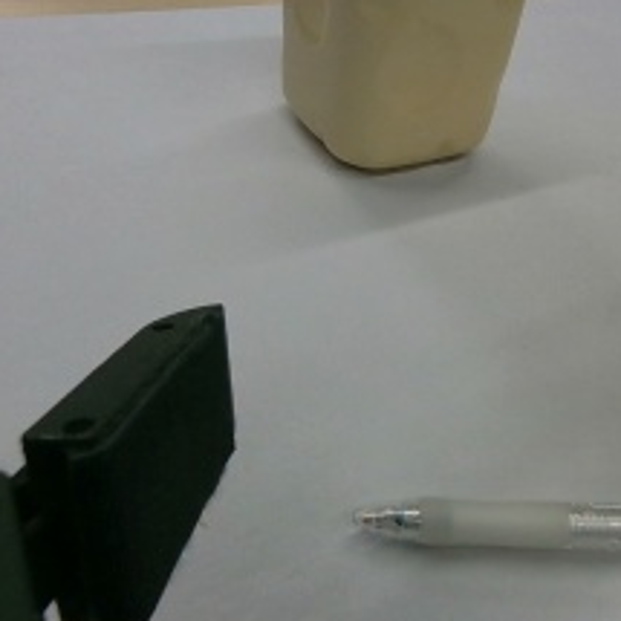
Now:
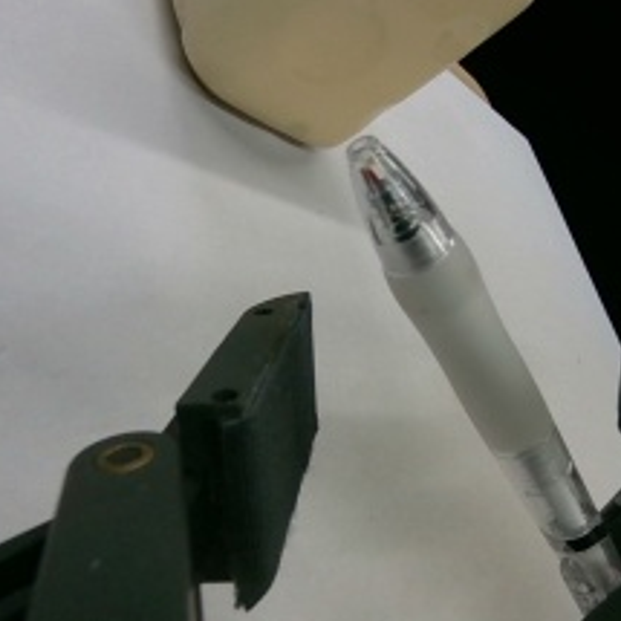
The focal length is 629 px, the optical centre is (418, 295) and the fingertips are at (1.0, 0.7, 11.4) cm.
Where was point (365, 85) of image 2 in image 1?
[467, 79]
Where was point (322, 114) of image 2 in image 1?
[452, 124]
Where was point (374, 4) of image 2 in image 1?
[427, 22]
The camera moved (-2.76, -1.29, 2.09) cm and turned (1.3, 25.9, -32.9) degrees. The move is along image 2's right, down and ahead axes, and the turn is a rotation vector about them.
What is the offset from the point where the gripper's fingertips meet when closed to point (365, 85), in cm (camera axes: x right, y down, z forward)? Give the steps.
Match in image 1: (467, 79)
Lens distortion: small
With the camera's turn undone = (467, 79) rotated by (-1.3, -25.9, 32.9) degrees = (301, 70)
Shift in x = 301 − 365 = -64 px
Pixels from centre = 301 − 418 = -117 px
Depth = (focal length × move right − pixels from centre × move ahead) ÷ shift = (629 × (-2.76) − (-117) × 2.09) ÷ (-64) = (-1736.04 − (-244.53)) ÷ (-64) = -1491.51 ÷ (-64) = 23.3 cm
Right of the camera = (x − centre x) × depth ÷ focal length = (365 − 418) × 23.3 ÷ 629 = -2.0 cm
Down from the camera = (y − centre y) × depth ÷ focal length = (85 − 295) × 23.3 ÷ 629 = -7.8 cm
Offset = (right, down, depth) − fingertips = (-2.0, -7.8, 23.3) − (1.0, 0.7, 11.4) = (-3.0, -8.5, 11.9) cm
Between the fingers? no
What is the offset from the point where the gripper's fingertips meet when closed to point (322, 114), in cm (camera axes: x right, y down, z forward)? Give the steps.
Match in image 1: (452, 124)
Lens distortion: small
With the camera's turn undone = (452, 124) rotated by (-1.3, -25.9, 32.9) degrees = (263, 97)
Shift in x = 263 − 322 = -59 px
Pixels from centre = 263 − 418 = -155 px
Depth = (focal length × move right − pixels from centre × move ahead) ÷ shift = (629 × (-2.76) − (-155) × 2.09) ÷ (-59) = (-1736.04 − (-323.95)) ÷ (-59) = -1412.09 ÷ (-59) = 23.9 cm
Right of the camera = (x − centre x) × depth ÷ focal length = (322 − 418) × 23.9 ÷ 629 = -3.6 cm
Down from the camera = (y − centre y) × depth ÷ focal length = (114 − 295) × 23.9 ÷ 629 = -6.9 cm
Offset = (right, down, depth) − fingertips = (-3.6, -6.9, 23.9) − (1.0, 0.7, 11.4) = (-4.6, -7.6, 12.5) cm
Between the fingers? no
